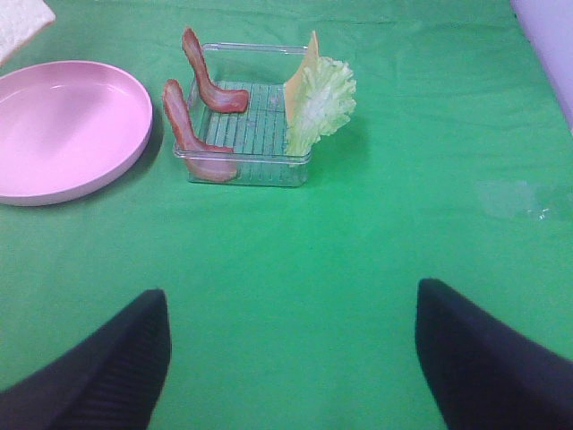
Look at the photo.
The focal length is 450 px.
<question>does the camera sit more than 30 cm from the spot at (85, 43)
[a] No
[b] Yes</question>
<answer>[b]</answer>
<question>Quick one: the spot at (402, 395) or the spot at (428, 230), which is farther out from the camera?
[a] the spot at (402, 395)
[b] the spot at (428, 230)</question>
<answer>[b]</answer>
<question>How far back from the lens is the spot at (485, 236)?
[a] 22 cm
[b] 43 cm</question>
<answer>[b]</answer>
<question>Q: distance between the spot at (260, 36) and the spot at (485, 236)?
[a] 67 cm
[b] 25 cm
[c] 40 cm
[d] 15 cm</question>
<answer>[c]</answer>
